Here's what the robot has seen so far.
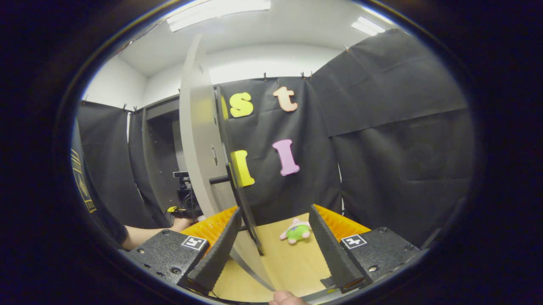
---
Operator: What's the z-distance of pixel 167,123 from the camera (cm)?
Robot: 55.6 centimeters
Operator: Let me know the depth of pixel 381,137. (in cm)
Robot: 63.7 centimeters
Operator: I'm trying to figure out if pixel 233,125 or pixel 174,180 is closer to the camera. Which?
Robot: pixel 174,180
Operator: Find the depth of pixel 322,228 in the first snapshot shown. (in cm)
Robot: 9.6 centimeters
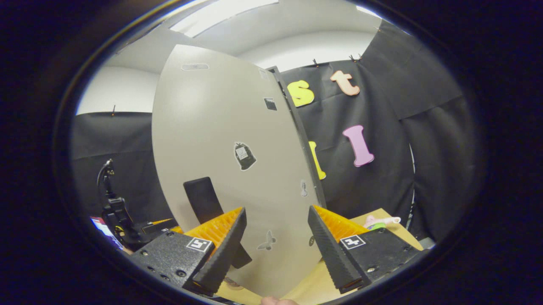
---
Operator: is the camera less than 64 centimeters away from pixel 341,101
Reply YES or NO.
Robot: NO
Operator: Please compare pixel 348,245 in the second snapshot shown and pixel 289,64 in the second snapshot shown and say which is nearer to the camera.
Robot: pixel 348,245 in the second snapshot shown
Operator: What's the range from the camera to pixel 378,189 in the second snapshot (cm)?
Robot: 65.4 centimeters
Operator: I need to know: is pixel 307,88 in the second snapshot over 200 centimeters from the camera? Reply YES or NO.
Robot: NO
